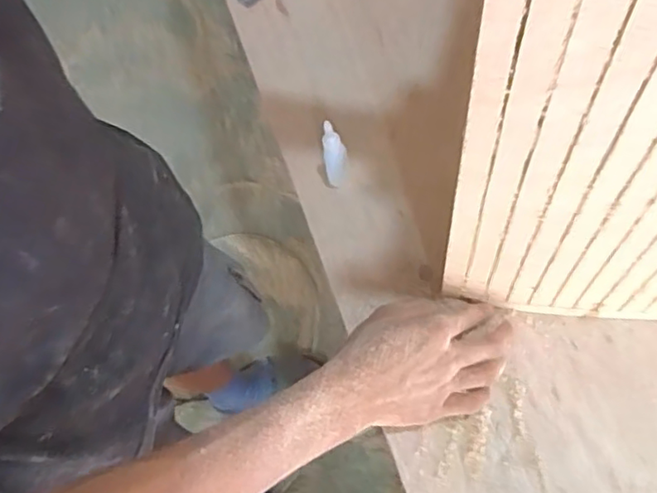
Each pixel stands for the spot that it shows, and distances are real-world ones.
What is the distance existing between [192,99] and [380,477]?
1.131 metres

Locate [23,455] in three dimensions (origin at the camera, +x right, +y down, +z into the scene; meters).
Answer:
(-0.202, 0.139, 0.424)

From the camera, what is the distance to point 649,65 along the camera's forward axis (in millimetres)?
243

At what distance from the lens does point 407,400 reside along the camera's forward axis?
459 mm

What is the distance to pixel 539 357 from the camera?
516mm

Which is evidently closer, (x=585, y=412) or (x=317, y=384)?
(x=317, y=384)

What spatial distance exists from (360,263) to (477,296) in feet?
0.391

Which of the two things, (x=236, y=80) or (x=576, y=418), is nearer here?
(x=576, y=418)

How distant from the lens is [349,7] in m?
0.730

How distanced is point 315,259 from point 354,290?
2.927ft

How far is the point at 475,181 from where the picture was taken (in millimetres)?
353

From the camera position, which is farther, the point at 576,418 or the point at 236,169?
the point at 236,169

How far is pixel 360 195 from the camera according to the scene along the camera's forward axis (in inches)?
24.08

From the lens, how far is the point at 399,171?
0.617 m

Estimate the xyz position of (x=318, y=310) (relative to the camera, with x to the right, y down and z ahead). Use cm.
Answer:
(-1.8, 14.5, 138.7)

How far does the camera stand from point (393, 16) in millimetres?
715

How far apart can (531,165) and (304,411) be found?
0.225m

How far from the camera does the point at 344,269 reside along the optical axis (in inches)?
22.73

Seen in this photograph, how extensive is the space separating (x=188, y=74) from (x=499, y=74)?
1.607 metres

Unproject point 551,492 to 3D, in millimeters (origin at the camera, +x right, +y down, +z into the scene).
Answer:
(180, 197, 471)

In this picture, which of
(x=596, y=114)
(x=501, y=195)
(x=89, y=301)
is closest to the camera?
(x=596, y=114)

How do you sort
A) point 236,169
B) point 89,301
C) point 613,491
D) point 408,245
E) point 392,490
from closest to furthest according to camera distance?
point 89,301 → point 613,491 → point 408,245 → point 392,490 → point 236,169

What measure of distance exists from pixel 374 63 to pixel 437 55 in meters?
0.073
